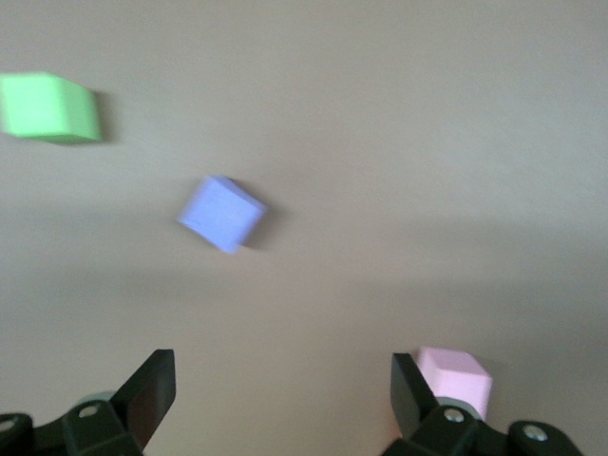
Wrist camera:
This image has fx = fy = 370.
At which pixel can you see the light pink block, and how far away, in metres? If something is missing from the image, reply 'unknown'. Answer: (457,373), 0.404 m
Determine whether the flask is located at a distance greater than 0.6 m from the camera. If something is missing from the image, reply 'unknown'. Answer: unknown
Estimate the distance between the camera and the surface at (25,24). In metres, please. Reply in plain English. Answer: Estimated at 0.420 m.
